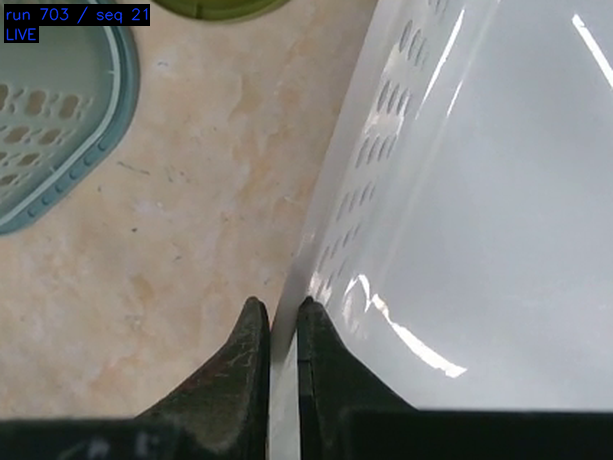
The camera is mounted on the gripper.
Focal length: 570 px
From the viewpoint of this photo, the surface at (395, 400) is eight centimetres away.
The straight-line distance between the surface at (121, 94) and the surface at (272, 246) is thirteen centimetres.
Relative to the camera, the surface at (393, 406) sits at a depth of eight centimetres.
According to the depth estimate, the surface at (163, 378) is thirty-seven centimetres from the camera.
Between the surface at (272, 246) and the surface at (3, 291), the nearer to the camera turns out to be the surface at (272, 246).
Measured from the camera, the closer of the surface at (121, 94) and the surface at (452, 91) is the surface at (452, 91).
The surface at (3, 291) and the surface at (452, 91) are thirty-four centimetres apart.
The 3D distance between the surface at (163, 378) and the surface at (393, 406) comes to thirty-two centimetres.
